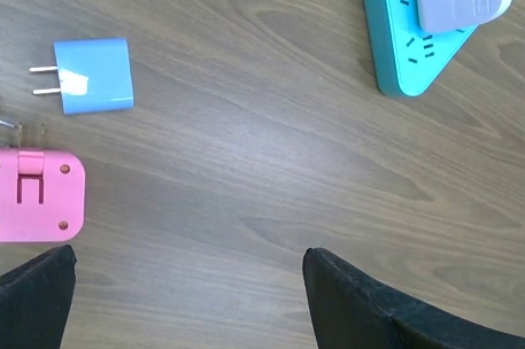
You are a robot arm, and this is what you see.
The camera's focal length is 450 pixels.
Query: Is the pink plug sitting left or right of the fingertips?
Result: left
Query: How far ahead of your fingertips is the pink plug, counting only the way the gripper faces? (in centimetres) Digits only.
Result: 9.6
